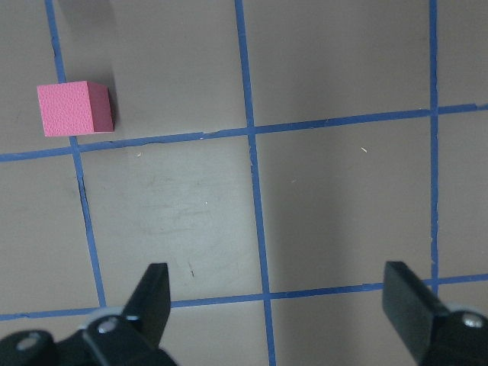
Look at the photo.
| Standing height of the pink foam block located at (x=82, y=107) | 6 centimeters. |
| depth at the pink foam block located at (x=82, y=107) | 41 centimeters. |
